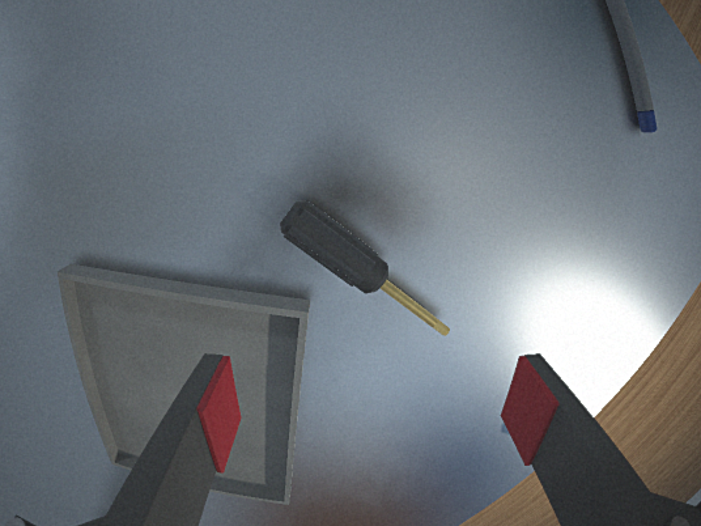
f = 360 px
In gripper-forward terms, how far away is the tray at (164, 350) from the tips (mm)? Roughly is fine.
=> For the fingertips to be even with the tray, the arm must advance 92 mm.
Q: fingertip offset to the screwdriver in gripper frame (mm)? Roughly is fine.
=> For the jaws to reach the screwdriver, they need to travel 8 mm left, 14 mm up and 77 mm forward.
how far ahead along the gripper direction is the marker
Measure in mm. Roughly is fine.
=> Projected onto the approach axis, the distance from the fingertips to the marker comes to 89 mm.
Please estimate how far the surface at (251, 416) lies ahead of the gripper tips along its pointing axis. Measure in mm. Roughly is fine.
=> Counting only the direction the gripper points, the surface at (251, 416) is ahead of the jaw tips by 93 mm.
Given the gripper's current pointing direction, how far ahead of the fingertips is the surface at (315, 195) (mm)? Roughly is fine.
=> Measured along the approach axis, the fingertips are short of the surface at (315, 195) by 96 mm.
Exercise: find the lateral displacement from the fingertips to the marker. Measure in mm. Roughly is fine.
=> For the fingers to line up with the marker, the hand should shift 147 mm right.
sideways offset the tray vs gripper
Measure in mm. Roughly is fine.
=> Taken left-right from the claw, the tray is located 119 mm left.
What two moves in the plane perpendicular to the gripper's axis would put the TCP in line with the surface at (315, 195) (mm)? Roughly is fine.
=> To line the gripper up with the surface at (315, 195), it should move 22 mm left and 38 mm up.
